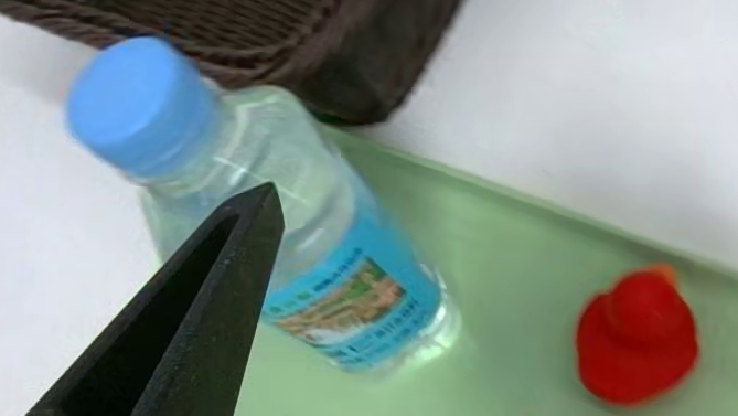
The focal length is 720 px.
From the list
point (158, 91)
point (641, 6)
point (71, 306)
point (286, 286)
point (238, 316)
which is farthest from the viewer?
point (71, 306)

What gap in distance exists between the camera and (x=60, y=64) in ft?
1.696

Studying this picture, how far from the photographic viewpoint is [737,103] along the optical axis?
0.305m

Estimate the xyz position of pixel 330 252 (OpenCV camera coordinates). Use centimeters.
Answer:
(-1.1, 1.4, 22.5)

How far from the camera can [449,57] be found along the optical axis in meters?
0.385

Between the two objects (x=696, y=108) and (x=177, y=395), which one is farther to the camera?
(x=696, y=108)

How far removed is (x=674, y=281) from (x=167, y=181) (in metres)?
0.197

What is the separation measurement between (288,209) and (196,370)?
12.1cm

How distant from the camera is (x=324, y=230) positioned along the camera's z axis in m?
0.219

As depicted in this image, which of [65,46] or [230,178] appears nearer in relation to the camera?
[230,178]

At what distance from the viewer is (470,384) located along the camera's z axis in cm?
29.6

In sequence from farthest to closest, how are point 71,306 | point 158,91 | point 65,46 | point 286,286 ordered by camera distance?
point 65,46 → point 71,306 → point 286,286 → point 158,91

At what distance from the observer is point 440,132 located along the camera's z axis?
364 mm

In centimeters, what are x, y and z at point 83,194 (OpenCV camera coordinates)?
(-16.3, -0.7, 44.8)

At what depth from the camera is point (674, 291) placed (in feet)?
0.829

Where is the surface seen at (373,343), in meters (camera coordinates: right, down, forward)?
(0.002, 0.053, 0.278)

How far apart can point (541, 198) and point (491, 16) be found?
11.9 cm

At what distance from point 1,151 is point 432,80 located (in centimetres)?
28.9

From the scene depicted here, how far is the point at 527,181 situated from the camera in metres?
0.330

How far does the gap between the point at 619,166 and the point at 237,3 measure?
0.249 meters

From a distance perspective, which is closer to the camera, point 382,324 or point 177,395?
point 177,395

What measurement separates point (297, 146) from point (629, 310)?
0.133m

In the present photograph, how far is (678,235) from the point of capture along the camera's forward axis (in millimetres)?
288
